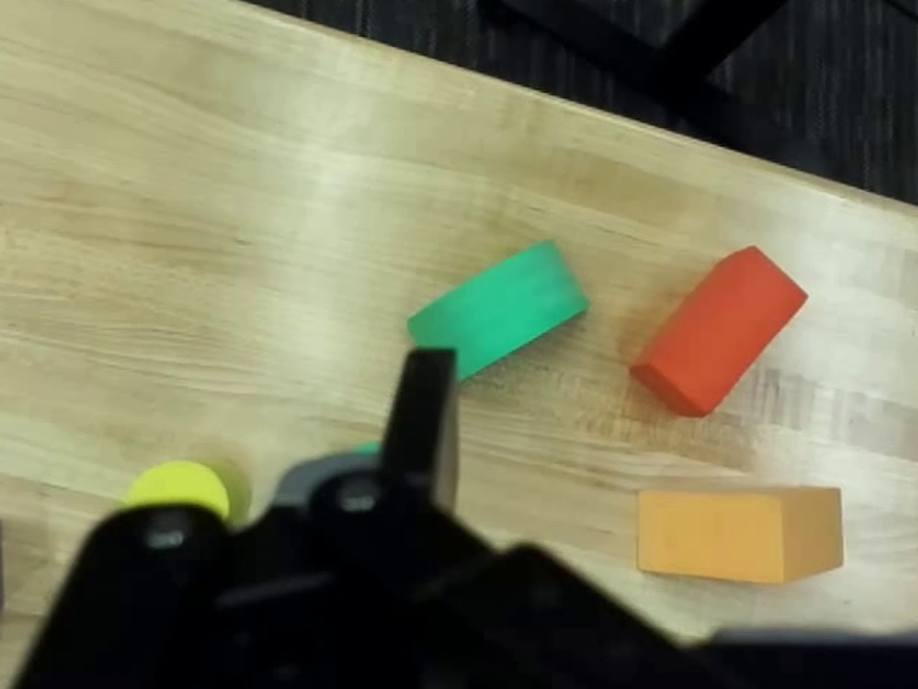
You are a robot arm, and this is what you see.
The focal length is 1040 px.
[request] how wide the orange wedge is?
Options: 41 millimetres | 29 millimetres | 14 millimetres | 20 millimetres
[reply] 41 millimetres
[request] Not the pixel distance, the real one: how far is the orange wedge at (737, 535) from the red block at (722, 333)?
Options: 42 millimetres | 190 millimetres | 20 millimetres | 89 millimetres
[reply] 89 millimetres
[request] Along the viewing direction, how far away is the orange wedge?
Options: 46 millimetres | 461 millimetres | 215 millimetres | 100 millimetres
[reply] 461 millimetres
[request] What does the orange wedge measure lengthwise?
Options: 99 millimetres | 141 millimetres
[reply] 99 millimetres
